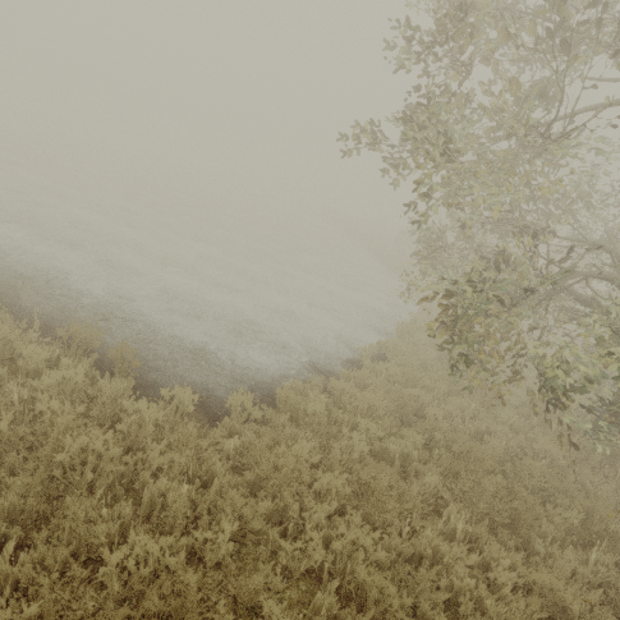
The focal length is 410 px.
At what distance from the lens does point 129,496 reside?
468 cm

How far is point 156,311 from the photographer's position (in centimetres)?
995

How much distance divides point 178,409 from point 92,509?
1.85 meters

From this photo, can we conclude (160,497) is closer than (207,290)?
Yes

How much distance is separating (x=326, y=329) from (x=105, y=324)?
256 inches

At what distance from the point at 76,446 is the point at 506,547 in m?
5.31

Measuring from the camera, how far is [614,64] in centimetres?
875

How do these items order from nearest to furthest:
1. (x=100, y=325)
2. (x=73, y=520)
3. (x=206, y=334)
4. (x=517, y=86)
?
(x=73, y=520) < (x=517, y=86) < (x=100, y=325) < (x=206, y=334)

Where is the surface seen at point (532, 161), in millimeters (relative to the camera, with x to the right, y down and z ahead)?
(3091, -2075, 5808)

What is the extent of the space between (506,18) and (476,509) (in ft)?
23.6

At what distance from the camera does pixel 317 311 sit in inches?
572

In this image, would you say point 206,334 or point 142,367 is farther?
point 206,334

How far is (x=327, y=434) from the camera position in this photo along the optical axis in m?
6.35

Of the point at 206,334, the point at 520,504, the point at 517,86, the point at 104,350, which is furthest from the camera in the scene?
the point at 206,334

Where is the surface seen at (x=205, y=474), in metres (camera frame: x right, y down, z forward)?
(-1.34, 2.08, 5.17)

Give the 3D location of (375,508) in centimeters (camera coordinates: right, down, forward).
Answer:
(84, 257, 539)

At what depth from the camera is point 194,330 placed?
9.62 m

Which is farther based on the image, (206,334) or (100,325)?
(206,334)

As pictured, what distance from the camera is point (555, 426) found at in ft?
30.5

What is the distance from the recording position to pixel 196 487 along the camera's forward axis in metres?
4.69

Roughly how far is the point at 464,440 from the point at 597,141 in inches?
199
